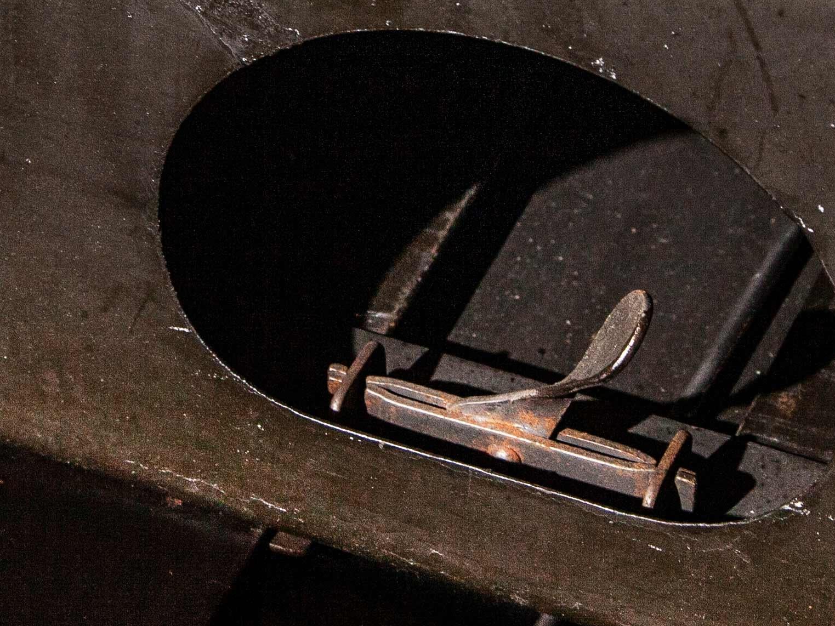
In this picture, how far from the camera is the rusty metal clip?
93.0cm
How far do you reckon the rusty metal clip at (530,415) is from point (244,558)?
7.1cm
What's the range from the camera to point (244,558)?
94.8cm
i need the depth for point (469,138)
103.6cm
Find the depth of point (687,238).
101.9cm
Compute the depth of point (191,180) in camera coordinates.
98.8cm
